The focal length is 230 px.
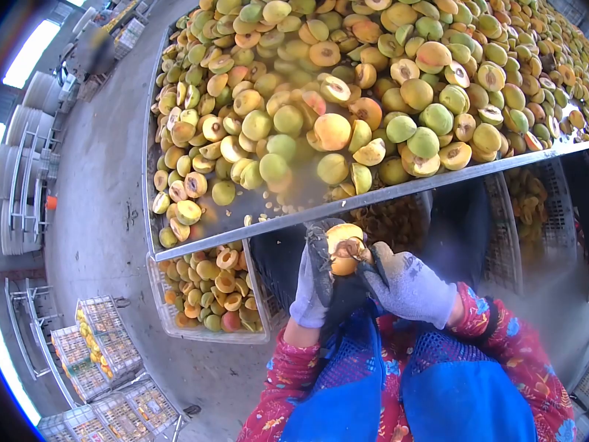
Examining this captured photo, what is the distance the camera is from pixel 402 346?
0.858 ft

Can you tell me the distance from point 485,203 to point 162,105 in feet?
2.869

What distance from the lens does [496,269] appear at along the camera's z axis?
0.552 metres

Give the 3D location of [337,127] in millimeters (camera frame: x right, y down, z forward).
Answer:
(70, -159, 358)

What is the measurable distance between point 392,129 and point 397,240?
357 mm

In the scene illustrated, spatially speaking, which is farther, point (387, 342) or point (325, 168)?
point (325, 168)

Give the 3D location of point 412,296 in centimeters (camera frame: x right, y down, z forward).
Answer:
(13.5, 8.8, 22.6)

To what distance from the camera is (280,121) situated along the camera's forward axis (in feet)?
1.377

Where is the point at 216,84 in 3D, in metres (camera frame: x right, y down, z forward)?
(-0.193, -0.324, 0.445)

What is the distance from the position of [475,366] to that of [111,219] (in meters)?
1.968

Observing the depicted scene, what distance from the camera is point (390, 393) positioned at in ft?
0.630

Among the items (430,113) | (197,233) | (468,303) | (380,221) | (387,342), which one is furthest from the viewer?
(380,221)

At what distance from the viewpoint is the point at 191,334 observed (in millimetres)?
725

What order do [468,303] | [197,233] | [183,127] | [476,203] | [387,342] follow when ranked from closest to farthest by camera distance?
[468,303] → [387,342] → [476,203] → [183,127] → [197,233]

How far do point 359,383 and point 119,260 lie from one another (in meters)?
1.740

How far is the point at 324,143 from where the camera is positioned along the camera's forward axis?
38.0cm

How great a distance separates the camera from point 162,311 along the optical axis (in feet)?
2.530

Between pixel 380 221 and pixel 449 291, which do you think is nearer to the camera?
pixel 449 291

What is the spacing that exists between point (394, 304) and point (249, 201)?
1.223 ft

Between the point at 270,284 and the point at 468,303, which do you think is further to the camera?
the point at 270,284

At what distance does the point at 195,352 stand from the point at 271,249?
986 millimetres

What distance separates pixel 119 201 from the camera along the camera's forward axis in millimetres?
1277

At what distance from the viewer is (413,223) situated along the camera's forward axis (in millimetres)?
603
